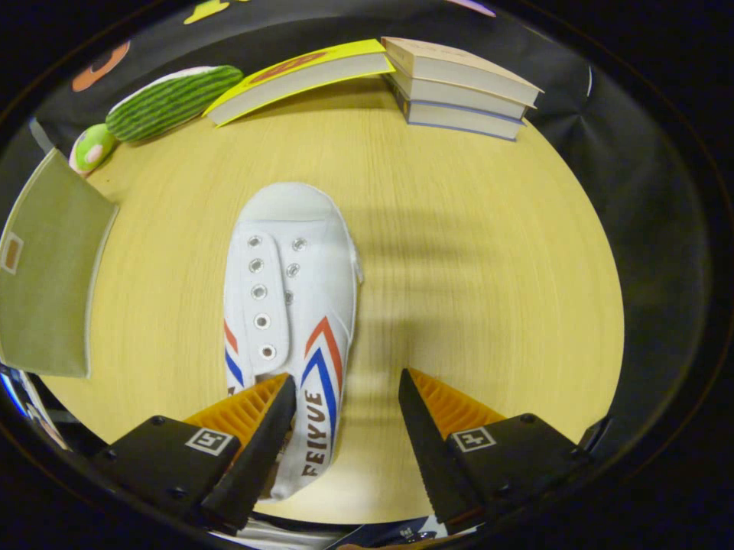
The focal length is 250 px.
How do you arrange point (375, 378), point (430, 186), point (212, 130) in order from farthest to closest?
point (212, 130) > point (430, 186) > point (375, 378)

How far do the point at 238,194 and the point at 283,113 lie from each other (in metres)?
0.19

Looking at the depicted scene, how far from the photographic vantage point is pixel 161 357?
0.15m

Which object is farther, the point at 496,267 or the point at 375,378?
the point at 496,267

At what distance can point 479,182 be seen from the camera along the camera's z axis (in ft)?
0.76

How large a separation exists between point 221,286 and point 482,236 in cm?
23.8

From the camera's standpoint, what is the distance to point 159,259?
0.599 ft

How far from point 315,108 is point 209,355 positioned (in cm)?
38.7

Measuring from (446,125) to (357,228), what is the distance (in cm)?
22.9

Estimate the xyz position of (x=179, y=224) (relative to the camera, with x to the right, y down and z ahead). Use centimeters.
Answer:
(-19.5, -6.2, 19.8)

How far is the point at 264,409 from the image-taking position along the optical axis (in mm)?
93

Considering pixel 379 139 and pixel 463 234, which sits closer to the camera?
pixel 463 234

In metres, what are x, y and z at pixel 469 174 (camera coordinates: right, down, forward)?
(0.116, -0.127, 0.235)

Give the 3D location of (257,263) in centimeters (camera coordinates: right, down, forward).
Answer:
(-6.7, -0.8, 14.0)

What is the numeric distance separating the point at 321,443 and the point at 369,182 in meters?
0.25

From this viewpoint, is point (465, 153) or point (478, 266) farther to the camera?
point (465, 153)

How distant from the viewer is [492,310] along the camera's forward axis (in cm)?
18.5

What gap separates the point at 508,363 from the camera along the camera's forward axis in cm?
17.0

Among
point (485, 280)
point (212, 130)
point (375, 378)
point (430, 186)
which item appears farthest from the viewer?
point (212, 130)

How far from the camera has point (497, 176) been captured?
0.775 ft

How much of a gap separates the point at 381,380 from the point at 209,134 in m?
0.43

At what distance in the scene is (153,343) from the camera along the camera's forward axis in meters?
0.15

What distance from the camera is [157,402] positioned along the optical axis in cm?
13.3
